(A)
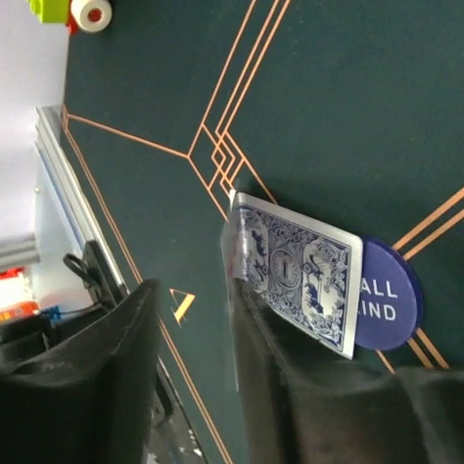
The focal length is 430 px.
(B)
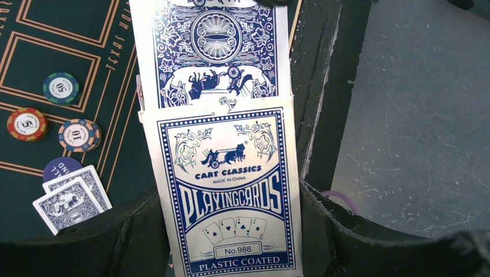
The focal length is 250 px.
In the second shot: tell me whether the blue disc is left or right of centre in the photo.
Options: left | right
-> left
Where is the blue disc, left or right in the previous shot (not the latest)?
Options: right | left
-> right
